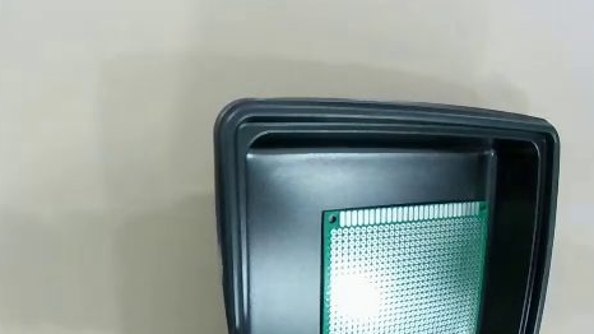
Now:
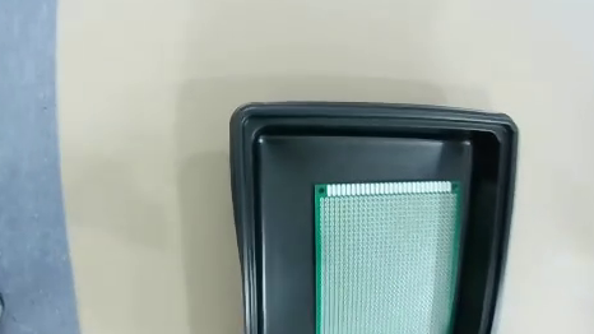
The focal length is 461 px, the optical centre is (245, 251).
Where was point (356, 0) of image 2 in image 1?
[79, 11]
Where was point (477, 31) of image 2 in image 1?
[262, 17]
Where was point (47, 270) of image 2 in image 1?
hidden
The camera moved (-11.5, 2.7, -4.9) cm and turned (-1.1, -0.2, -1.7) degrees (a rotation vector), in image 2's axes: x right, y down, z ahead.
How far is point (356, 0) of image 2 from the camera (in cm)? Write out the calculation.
In image 1: (79, 11)
Lens distortion: too large to triangulate
Depth ≈ 19.9 cm
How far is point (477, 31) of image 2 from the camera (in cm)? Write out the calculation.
In image 1: (262, 17)
Lens distortion: too large to triangulate
Depth ≈ 20.6 cm
